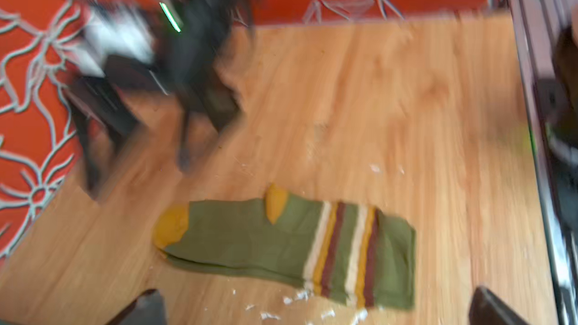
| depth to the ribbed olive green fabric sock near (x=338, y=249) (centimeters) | 34.5 |
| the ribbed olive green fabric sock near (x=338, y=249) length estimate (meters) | 0.327 |
